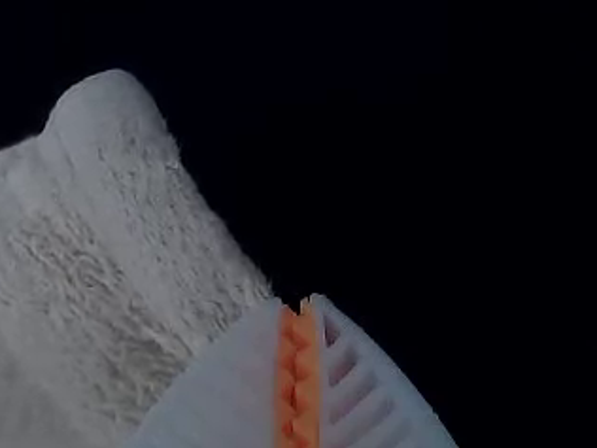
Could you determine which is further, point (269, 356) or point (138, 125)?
point (138, 125)

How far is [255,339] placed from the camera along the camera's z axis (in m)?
0.133

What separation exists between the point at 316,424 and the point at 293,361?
0.010m

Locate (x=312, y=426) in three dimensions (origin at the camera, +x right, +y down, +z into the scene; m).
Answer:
(0.002, 0.024, 0.122)

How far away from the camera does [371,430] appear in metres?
0.121

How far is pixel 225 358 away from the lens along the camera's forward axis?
13.0 cm

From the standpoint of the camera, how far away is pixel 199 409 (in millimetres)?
125

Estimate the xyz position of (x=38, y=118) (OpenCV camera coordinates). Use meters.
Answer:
(-0.053, -0.021, 0.209)

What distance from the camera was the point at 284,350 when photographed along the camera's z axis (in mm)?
131

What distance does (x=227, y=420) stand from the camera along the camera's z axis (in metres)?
0.123

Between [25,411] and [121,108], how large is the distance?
2.32 inches

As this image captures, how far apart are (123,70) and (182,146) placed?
0.025 meters

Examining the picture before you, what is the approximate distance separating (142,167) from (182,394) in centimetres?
5.8

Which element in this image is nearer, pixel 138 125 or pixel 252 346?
pixel 252 346

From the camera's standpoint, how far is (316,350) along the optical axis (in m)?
0.130

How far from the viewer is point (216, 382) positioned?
128 mm

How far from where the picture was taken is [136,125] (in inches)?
7.03

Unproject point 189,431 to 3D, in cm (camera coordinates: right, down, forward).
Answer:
(-1.3, 2.5, 12.2)

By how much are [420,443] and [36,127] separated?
4.78 inches
